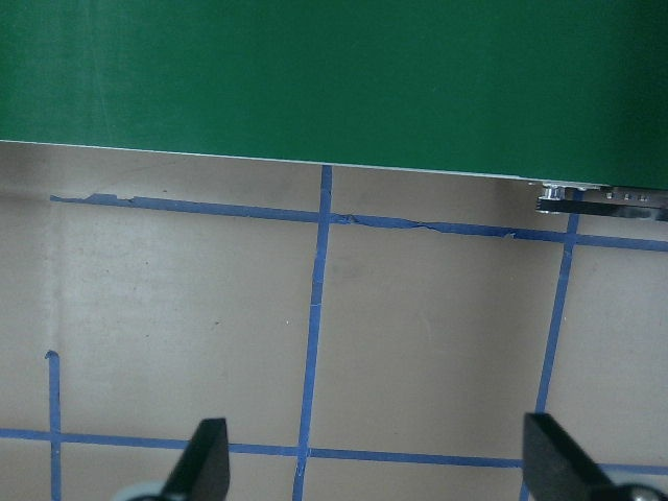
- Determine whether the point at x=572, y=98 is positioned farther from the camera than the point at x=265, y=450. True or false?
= false
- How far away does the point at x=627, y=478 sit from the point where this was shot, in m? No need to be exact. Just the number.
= 0.52
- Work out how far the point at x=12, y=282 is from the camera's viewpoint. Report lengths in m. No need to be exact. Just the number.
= 0.45
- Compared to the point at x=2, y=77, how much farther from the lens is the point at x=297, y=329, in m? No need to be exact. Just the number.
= 0.12
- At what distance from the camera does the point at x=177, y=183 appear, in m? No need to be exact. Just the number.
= 0.44
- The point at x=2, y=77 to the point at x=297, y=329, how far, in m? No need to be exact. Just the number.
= 0.31
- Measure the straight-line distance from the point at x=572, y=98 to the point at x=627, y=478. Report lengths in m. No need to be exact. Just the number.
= 0.41
